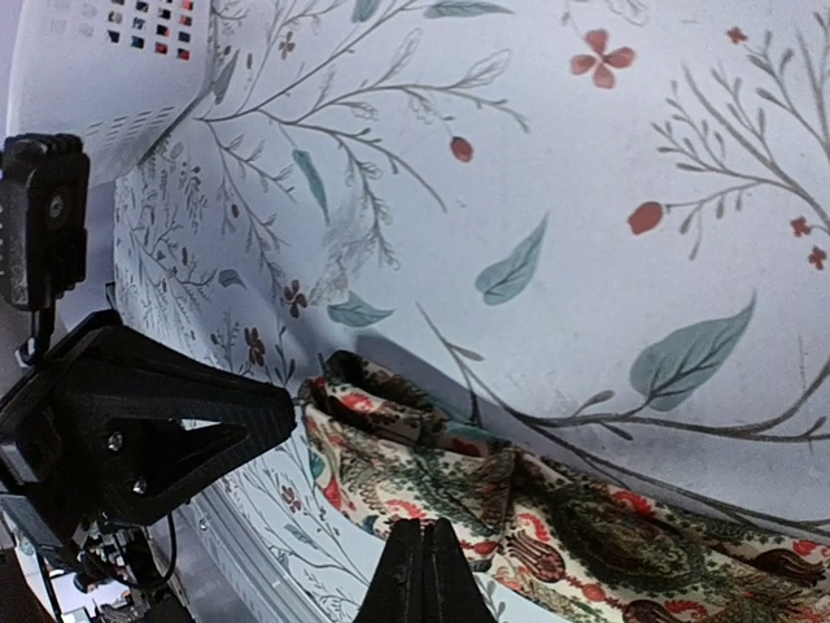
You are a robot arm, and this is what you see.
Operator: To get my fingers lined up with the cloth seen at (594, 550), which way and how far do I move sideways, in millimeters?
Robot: Right 40mm
